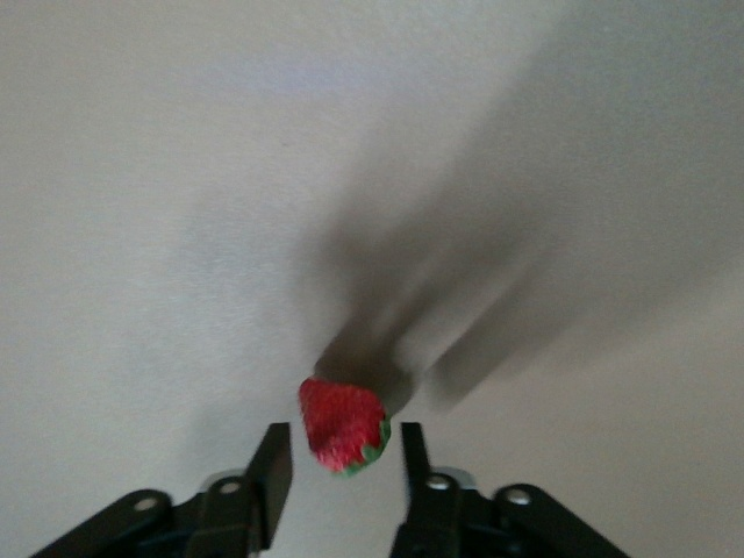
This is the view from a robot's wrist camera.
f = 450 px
Input: What's the actual width across the strawberry at column 347, row 424? [centimeters] Round it. Tell me briefly.
Output: In reality, the strawberry at column 347, row 424 is 3 centimetres wide.
